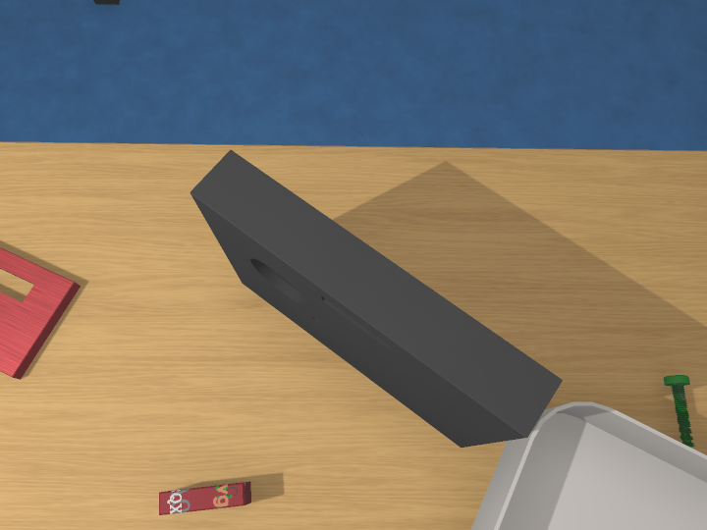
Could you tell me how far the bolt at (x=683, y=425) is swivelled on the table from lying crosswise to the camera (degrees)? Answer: approx. 89 degrees
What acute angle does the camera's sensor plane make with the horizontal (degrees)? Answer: approx. 20 degrees
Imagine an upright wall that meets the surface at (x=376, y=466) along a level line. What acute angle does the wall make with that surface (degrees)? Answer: approx. 90 degrees
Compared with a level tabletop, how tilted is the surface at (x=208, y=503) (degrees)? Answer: approx. 1 degree
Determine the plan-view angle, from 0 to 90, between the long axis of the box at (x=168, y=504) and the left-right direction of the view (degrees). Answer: approx. 6 degrees
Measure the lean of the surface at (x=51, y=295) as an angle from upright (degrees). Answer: approx. 90 degrees
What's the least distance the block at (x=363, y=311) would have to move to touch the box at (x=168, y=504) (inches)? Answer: approx. 3.9 inches
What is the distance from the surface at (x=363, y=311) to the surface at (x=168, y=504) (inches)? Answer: approx. 7.3 inches
